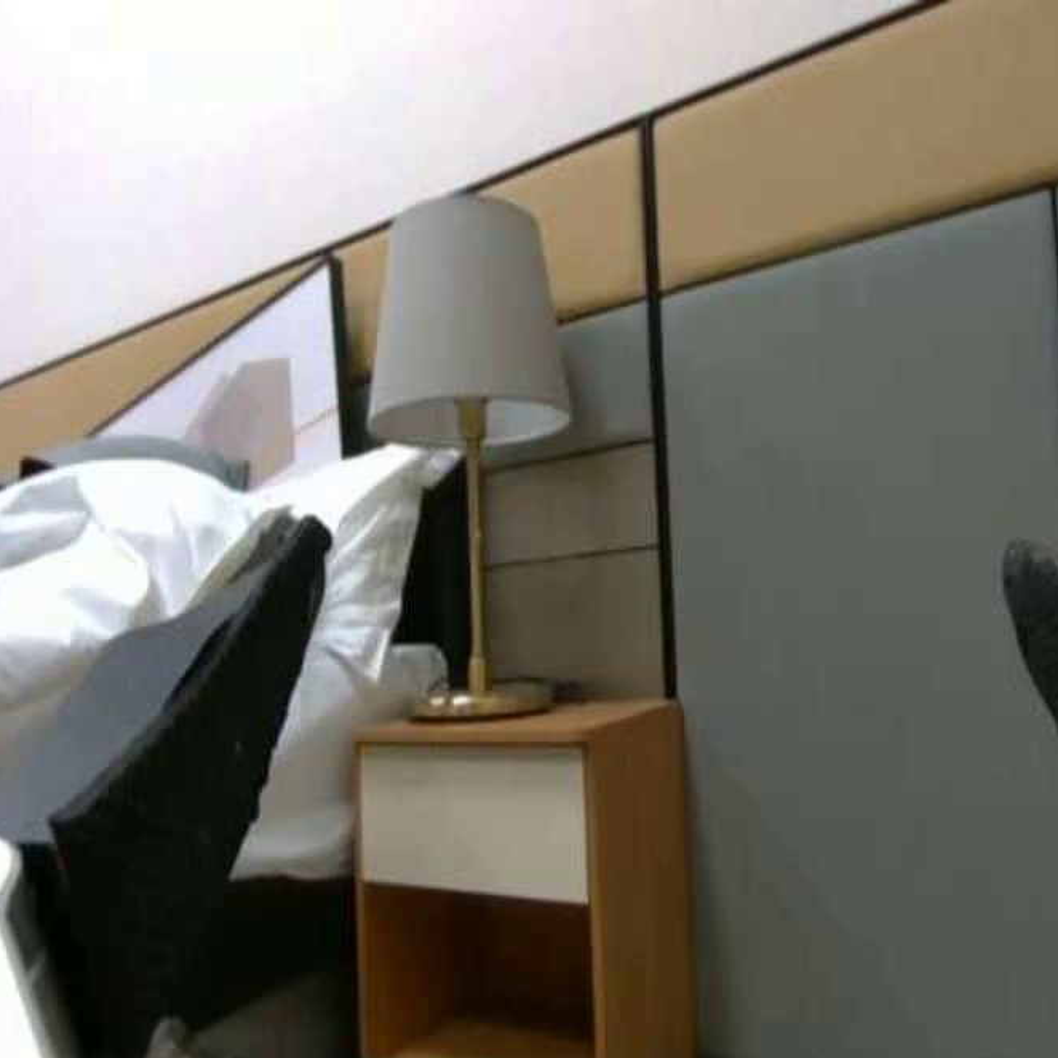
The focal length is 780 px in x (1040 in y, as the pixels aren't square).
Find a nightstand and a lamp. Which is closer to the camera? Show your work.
Nightstand: at (525, 929), depth: about 125.3 cm
Lamp: at (465, 369), depth: about 104.3 cm
Depths: 104.3 < 125.3
Answer: lamp
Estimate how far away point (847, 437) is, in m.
1.057
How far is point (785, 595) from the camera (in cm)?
109.7
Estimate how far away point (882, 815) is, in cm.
103.2
